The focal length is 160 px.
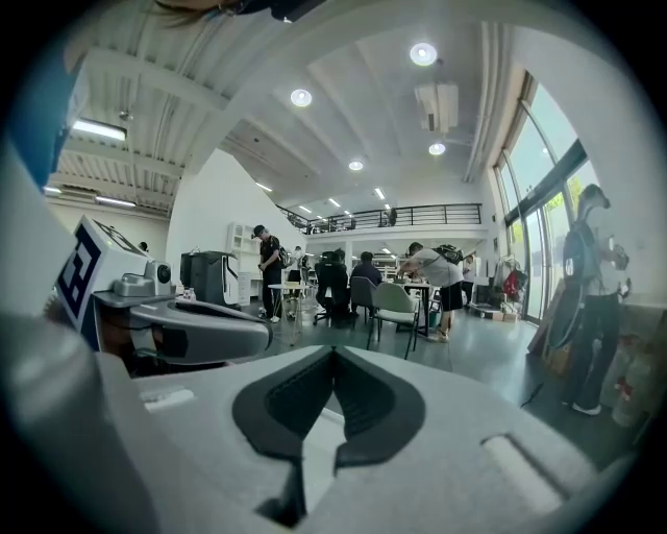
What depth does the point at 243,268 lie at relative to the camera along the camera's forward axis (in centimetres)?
335.1

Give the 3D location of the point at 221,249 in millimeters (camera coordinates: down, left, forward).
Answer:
(-404, 2548, 2965)

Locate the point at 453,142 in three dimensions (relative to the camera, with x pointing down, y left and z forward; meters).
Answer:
(-3.832, -3.559, 3.286)

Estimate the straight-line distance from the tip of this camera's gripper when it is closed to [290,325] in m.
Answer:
2.441

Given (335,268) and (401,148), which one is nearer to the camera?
(335,268)

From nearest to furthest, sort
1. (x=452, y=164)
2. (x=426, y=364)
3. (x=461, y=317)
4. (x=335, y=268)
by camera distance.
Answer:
(x=426, y=364) < (x=335, y=268) < (x=461, y=317) < (x=452, y=164)

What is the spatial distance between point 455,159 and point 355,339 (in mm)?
7104

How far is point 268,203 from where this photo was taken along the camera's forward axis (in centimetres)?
415.7

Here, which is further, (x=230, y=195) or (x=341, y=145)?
(x=341, y=145)

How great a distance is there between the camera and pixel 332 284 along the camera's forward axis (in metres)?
2.385

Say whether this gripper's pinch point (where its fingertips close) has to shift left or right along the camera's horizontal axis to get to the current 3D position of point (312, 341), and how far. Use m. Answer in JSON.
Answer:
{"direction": "left", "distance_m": 0.298}

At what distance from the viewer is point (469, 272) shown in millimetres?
3950

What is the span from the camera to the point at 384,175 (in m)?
5.820

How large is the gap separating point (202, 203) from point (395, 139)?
19.721ft

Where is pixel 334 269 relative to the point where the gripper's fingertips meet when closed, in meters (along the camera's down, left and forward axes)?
(-0.029, 0.037, 2.232)

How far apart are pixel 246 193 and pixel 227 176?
636 mm

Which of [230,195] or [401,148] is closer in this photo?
[230,195]

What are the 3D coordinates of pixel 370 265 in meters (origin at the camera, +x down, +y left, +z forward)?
(-0.040, -0.517, 2.363)

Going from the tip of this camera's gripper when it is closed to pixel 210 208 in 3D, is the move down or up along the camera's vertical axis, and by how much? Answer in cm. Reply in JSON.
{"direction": "up", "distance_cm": 130.2}

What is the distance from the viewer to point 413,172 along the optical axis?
17.137 feet

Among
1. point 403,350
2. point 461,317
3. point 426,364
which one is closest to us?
point 426,364

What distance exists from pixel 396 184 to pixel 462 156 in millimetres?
2810

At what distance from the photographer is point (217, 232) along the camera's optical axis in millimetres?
2822

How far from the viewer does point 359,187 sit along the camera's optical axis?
249.68 inches

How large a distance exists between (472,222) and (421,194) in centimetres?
215.4

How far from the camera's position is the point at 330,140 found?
4.661 metres

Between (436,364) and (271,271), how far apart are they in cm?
247.9
